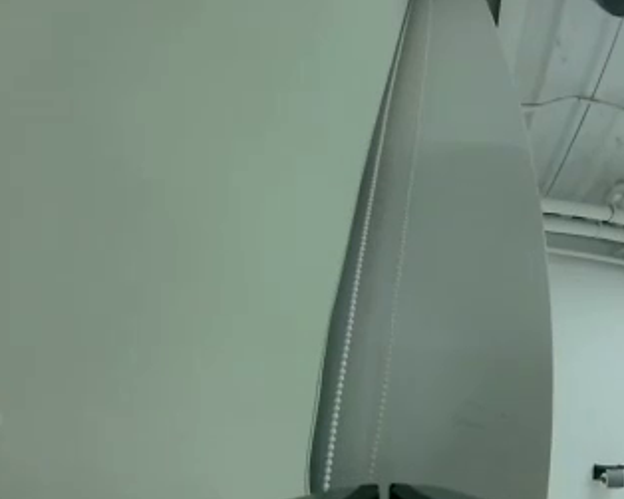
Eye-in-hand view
What is the depth value of the surface at 611,219 (centimetres)? Answer: 129 centimeters
Please tell me the depth of the surface at 619,249 as seen from the camera. Use centimetres. Answer: 150 centimeters
please estimate depth for the surface at 565,261
Use centimetres. Answer: 170 centimeters
Compare the depth of the surface at 400,126 and the surface at 585,167. Which is farther? Answer: The surface at 585,167
How far are the surface at 623,269 and the surface at 611,219 from each other (centimetres)? Answer: 63 centimeters
